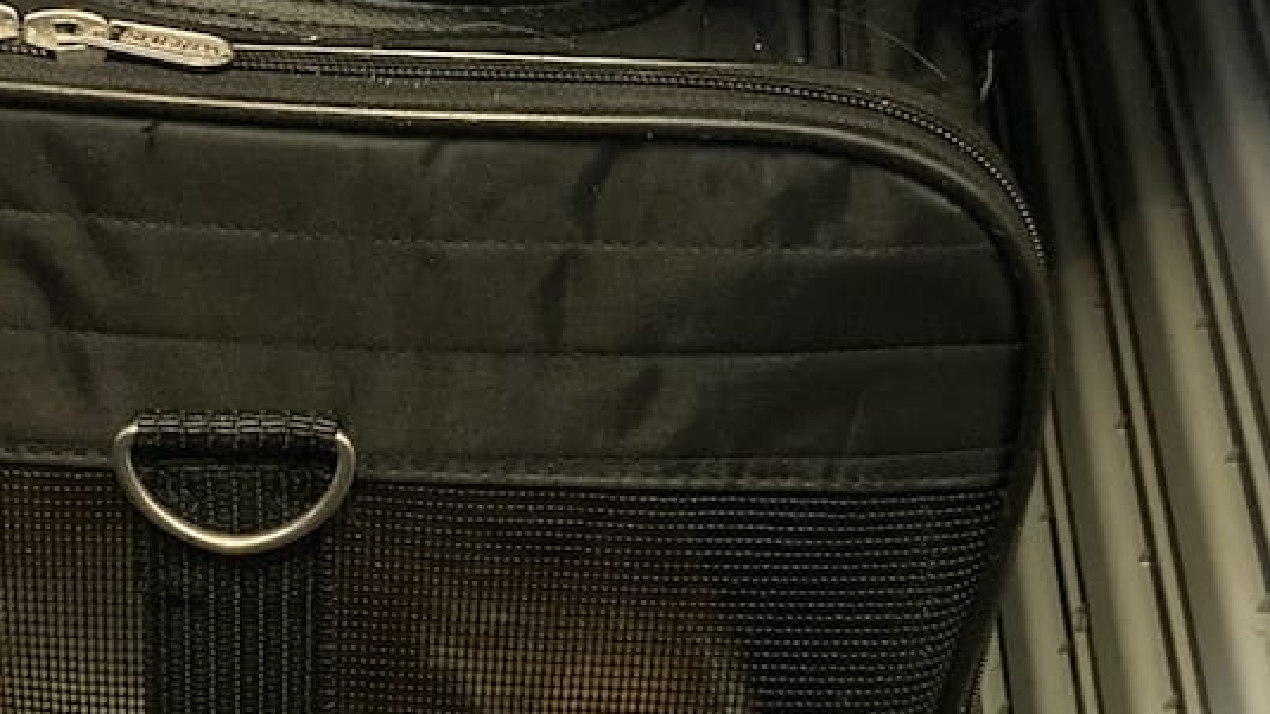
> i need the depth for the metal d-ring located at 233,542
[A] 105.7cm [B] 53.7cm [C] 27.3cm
B
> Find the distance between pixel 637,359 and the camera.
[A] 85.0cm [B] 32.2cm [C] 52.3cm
C
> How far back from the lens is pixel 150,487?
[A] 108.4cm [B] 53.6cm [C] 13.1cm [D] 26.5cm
B
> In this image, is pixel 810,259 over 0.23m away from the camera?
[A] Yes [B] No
A
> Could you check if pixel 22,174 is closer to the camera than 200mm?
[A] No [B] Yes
A
